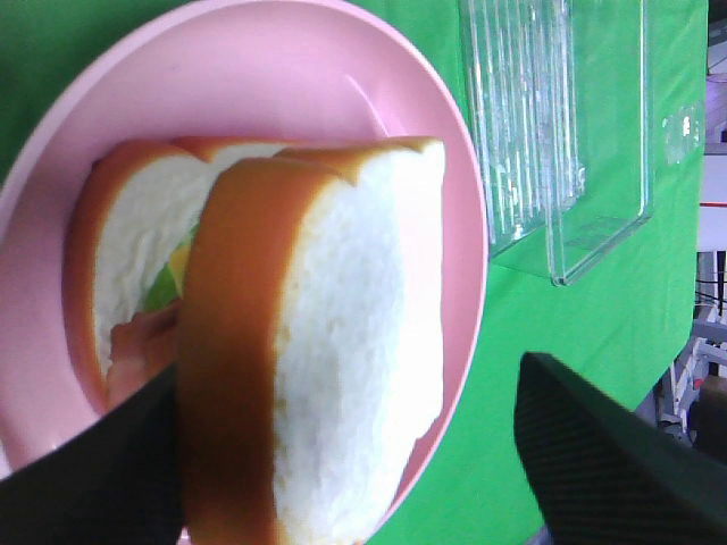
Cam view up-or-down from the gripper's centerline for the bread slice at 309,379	Up
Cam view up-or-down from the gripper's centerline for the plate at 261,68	Up
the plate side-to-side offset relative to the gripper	Left 1.3 inches
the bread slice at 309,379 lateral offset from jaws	Left 0.4 inches
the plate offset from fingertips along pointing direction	4.0 inches
